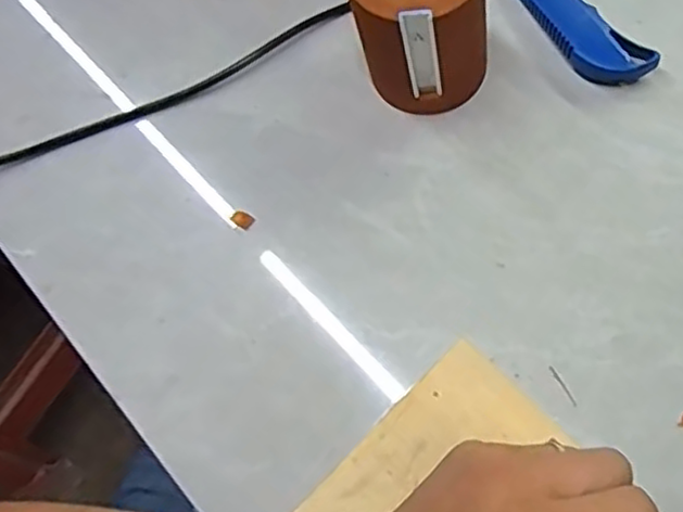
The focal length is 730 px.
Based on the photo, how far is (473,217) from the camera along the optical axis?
0.44 metres

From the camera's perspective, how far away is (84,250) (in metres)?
0.49

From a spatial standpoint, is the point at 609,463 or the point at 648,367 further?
the point at 648,367

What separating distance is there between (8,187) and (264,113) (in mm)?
169

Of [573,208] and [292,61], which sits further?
[292,61]

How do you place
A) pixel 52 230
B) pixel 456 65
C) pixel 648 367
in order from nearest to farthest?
pixel 648 367 < pixel 456 65 < pixel 52 230

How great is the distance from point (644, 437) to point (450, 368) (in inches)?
4.37

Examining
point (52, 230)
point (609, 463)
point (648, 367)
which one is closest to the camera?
point (609, 463)

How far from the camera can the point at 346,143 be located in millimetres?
479

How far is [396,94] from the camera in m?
0.46

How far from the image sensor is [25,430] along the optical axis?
1.14 metres

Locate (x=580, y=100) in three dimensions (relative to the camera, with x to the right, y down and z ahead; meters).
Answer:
(0.154, -0.101, 0.451)

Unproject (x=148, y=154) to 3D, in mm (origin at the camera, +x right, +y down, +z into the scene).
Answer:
(-123, -68, 506)

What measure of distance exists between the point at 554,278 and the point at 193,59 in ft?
0.94

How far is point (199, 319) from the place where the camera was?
0.46m

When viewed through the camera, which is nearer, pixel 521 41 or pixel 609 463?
pixel 609 463

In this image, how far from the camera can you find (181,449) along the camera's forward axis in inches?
17.43

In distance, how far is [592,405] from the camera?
1.287ft

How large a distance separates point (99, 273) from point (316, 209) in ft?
0.45

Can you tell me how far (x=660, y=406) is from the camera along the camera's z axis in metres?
0.38

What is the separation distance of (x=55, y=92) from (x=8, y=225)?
0.10 m

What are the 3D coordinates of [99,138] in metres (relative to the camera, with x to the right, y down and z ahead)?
(-0.157, -0.080, 0.519)

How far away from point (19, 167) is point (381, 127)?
0.24 meters
